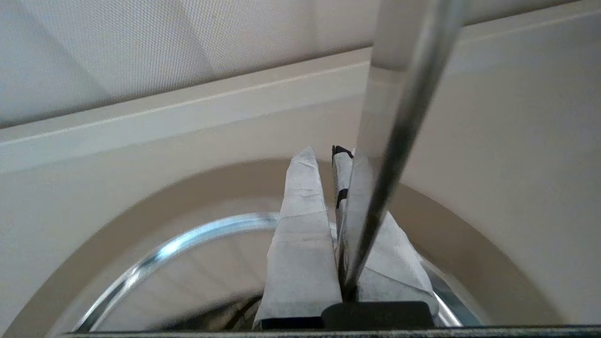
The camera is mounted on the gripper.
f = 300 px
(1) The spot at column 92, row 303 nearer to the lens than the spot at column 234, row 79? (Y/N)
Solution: Y
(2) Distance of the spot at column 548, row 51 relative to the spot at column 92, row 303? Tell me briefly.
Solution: Estimated: 35.9 centimeters.
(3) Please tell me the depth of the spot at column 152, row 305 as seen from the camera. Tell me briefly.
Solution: Around 17.0 centimeters.
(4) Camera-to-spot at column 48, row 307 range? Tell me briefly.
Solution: 16.9 centimeters, roughly.
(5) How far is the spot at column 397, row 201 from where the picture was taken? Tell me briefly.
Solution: About 19.0 centimeters from the camera.
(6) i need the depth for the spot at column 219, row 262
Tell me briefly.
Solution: 17.9 centimeters or so.
